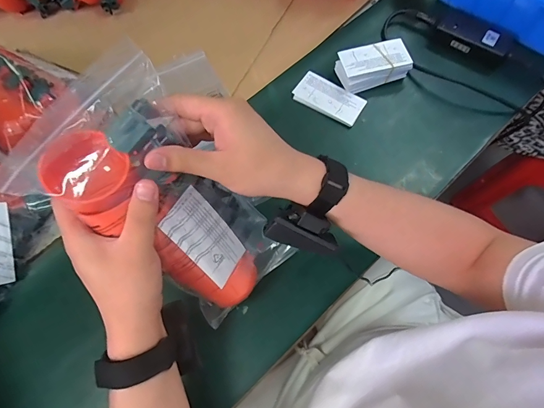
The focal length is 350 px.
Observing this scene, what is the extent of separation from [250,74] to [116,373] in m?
0.451

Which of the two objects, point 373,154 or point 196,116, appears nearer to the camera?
point 196,116

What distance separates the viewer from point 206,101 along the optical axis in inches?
11.07

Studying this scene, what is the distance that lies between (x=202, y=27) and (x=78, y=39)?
8.25 inches

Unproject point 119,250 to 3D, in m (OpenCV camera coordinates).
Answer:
(-0.120, 0.037, 0.279)

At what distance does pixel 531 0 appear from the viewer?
0.513 metres

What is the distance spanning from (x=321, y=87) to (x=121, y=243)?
15.43 inches

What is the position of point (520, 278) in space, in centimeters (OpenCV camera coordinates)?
(20.8, 6.2, 28.5)

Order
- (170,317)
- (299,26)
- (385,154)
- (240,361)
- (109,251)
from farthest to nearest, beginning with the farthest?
(299,26) > (385,154) > (240,361) > (170,317) > (109,251)

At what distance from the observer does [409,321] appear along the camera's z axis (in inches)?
21.78

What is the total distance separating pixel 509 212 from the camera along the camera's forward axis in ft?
4.574

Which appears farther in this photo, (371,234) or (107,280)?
(371,234)

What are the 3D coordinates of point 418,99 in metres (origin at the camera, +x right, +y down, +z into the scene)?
(0.228, -0.162, 0.537)

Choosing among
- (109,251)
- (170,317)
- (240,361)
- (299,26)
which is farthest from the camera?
(299,26)

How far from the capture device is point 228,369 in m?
0.407

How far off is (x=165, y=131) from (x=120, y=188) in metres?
0.059

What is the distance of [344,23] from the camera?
595 mm

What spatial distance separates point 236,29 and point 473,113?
0.410 m

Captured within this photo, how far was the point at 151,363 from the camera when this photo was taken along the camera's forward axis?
0.983ft

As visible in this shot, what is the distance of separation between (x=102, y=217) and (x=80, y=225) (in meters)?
0.024

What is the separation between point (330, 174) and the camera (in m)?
0.318

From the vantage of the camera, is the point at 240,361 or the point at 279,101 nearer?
the point at 240,361

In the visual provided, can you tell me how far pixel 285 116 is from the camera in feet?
1.768
